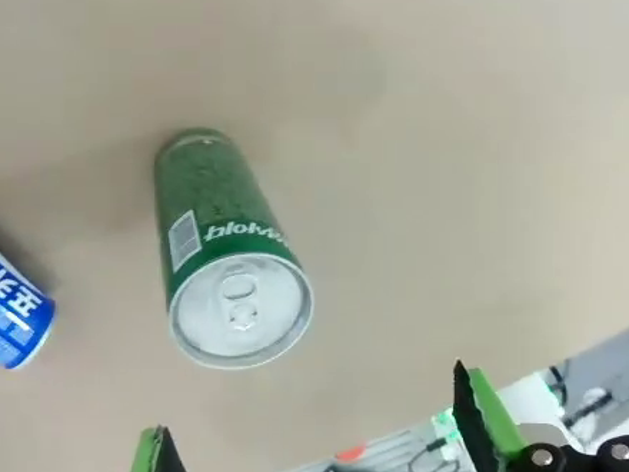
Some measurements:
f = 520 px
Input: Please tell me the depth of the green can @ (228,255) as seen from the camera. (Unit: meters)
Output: 0.167 meters
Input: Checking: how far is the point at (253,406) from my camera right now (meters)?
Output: 0.406 meters
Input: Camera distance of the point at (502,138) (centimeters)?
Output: 33.3 centimeters
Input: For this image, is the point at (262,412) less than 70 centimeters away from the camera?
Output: yes
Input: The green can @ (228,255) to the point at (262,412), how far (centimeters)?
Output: 28.5 centimeters
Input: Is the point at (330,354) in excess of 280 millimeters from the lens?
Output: yes
